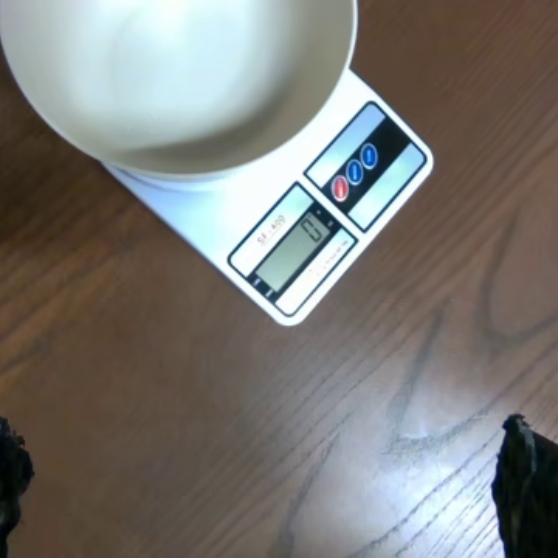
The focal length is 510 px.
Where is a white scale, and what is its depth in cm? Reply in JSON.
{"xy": [284, 219], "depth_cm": 31.5}
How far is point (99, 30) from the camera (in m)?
0.29
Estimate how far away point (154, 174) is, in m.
0.23
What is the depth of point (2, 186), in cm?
32.2
